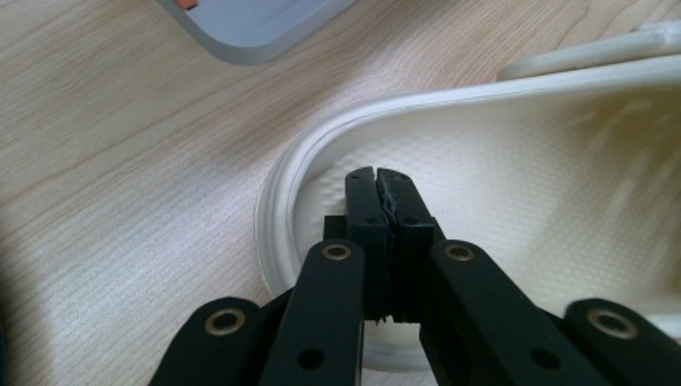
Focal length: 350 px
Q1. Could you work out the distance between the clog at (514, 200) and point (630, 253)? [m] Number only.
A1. 0.064

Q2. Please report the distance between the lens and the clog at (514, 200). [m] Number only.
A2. 0.159

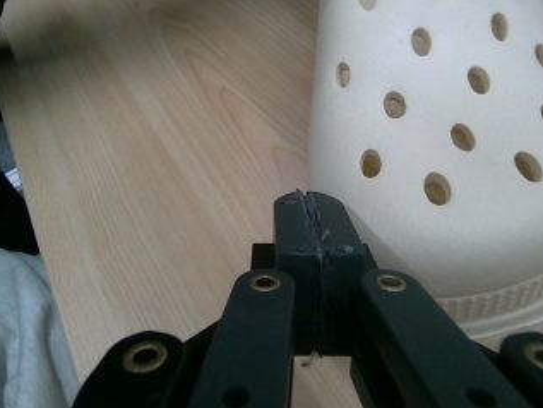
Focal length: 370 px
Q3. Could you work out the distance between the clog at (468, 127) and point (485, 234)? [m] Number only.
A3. 0.028

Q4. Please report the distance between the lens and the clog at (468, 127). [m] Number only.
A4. 0.097

